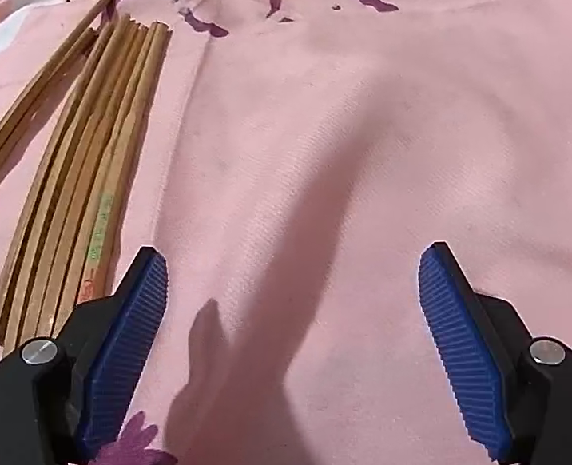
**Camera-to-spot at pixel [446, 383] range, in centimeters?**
11.3

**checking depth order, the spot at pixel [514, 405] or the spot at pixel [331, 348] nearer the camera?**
spot at pixel [514, 405]

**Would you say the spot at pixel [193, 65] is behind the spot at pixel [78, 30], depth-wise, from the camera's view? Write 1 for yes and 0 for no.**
0

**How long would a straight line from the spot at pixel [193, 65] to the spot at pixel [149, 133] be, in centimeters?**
4.4

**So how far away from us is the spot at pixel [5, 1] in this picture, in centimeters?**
31.2

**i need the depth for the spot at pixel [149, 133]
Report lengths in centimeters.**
19.0

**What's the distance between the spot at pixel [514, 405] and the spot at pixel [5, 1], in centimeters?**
40.9

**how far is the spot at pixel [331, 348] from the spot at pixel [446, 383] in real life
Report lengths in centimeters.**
3.1

